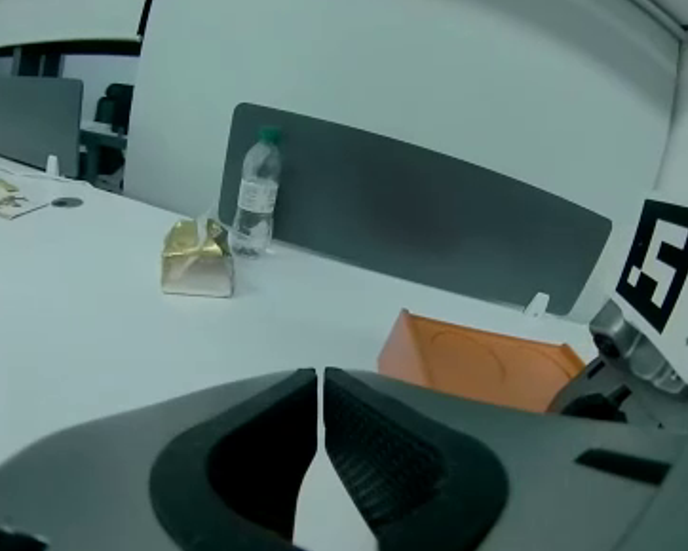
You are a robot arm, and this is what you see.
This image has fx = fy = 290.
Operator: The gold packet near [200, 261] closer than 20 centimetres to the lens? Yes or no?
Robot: no
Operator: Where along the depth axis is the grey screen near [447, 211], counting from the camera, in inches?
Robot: 19.6 inches
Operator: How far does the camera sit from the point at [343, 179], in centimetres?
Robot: 48.0 centimetres
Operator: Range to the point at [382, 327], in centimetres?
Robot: 41.6 centimetres
